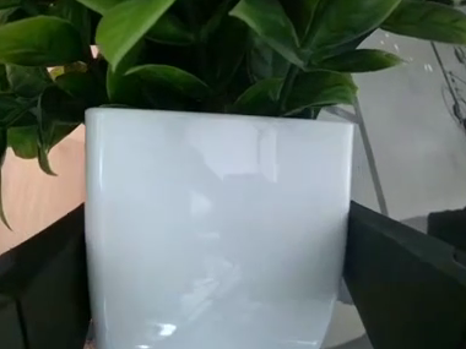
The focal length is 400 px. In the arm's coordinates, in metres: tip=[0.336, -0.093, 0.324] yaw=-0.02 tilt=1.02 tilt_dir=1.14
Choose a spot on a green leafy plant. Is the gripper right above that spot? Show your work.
Green leafy plant: pixel (182, 32)
Spot straight below the gripper: (223, 222)
Offset right in the image: about -0.029 m
Offset up in the image: about 0.034 m
Image right, in the arm's axes = (cos(yaw), sin(yaw)) = (cos(-0.02), sin(-0.02)) = (1.000, -0.020)
Image up, in the arm's axes = (-sin(yaw), cos(yaw)) = (0.020, 1.000)
Move = offset right * image right + offset up * image up = -0.029 * (1.000, -0.020) + 0.034 * (0.020, 1.000) = (-0.028, 0.035) m
Goal = tip + move = (0.336, -0.093) + (-0.028, 0.035) = (0.308, -0.058) m
Length of the move = sqrt((-0.028)^2 + 0.035^2) = 0.045 m
Lined up (within 0.02 m)? 0.045 >= 0.02, so no
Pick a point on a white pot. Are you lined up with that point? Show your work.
White pot: pixel (217, 200)
Spot straight below the gripper: (223, 222)
Offset right in the image: about -0.019 m
Offset up in the image: about -0.006 m (measured in the arm's xy plane; from this camera angle, the point appears above the landing spot)
Image right, in the arm's axes = (cos(yaw), sin(yaw)) = (cos(-0.02), sin(-0.02)) = (1.000, -0.020)
Image up, in the arm's axes = (-sin(yaw), cos(yaw)) = (0.020, 1.000)
Move = offset right * image right + offset up * image up = -0.019 * (1.000, -0.020) + (-0.006) * (0.020, 1.000) = (-0.019, -0.006) m
Goal = tip + move = (0.336, -0.093) + (-0.019, -0.006) = (0.317, -0.099) m
Length of the move = sqrt((-0.019)^2 + (-0.006)^2) = 0.01992 m
Lined up (within 0.02 m)? 0.01992 < 0.02, so yes
